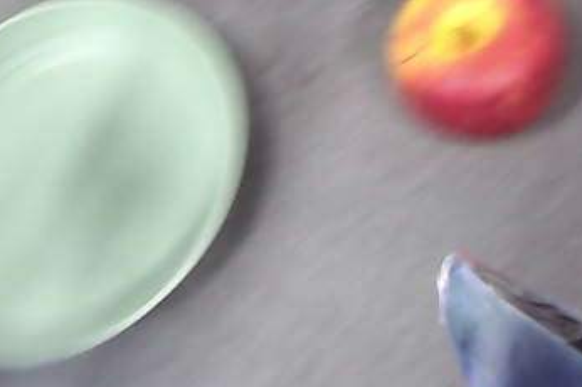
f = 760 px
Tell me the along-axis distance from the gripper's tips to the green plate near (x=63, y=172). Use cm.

26.7

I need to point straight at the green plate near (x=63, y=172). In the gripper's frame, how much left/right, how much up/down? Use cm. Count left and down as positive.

[6.8, 10.1]

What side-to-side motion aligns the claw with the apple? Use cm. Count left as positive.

-11.9

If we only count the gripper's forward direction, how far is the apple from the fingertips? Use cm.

18.6

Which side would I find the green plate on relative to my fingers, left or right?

left

